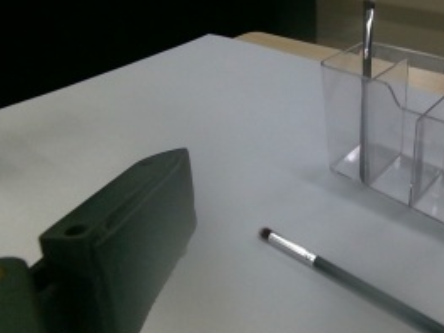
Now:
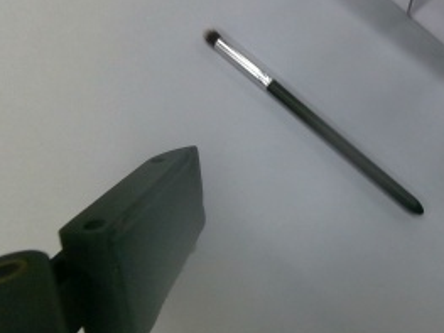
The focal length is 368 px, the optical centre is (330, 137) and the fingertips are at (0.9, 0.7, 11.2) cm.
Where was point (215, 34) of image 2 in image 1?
[268, 230]
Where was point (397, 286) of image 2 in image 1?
out of view
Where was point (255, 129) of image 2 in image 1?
[305, 297]
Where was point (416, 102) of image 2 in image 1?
[433, 262]
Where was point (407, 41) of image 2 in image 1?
[413, 223]
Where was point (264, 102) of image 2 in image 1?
[309, 275]
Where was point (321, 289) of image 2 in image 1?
out of view
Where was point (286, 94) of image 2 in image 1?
[329, 265]
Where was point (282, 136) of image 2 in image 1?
[329, 300]
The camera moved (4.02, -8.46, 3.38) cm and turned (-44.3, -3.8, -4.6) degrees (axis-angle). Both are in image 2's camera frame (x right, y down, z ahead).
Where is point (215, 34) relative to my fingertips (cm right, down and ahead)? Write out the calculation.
In image 1: (268, 230)
Lens distortion: small
Without the rotation = (268, 230) rotated by (44.3, 3.8, 4.6) degrees = (293, -81)
Disparity in y = -81 - 34 = -115 px
Pixels from centre = -81 - 137 = -218 px
Depth = (focal length × move down - pixels from centre × move ahead) / disparity = (368 × (-8.46) - (-218) × 3.38) / (-115) = (-3113.28 - (-736.84)) / (-115) = -2376.44 / (-115) = 20.7 cm
Right of the camera = (x - centre x) × depth / focal length = (215 - 330) × 20.7 / 368 = -6.5 cm
Down from the camera = (y - centre y) × depth / focal length = (34 - 137) × 20.7 / 368 = -5.8 cm
Offset = (right, down, depth) - fingertips = (-6.5, -5.8, 20.7) - (0.9, 0.7, 11.2) = (-7.4, -6.5, 9.5) cm
Between the fingers? no
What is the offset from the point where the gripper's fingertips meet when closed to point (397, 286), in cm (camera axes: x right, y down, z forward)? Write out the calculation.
In image 1: out of view, so can't triangulate
Depth ≈ 17.7 cm
Right of the camera = (x - centre x) × depth / focal length = (397 - 330) × 17.7 / 368 = 3.2 cm
Down from the camera = (y - centre y) × depth / focal length = (286 - 137) × 17.7 / 368 = 7.2 cm
Offset = (right, down, depth) - fingertips = (3.2, 7.2, 17.7) - (0.9, 0.7, 11.2) = (2.3, 6.5, 6.5) cm
Between the fingers? no
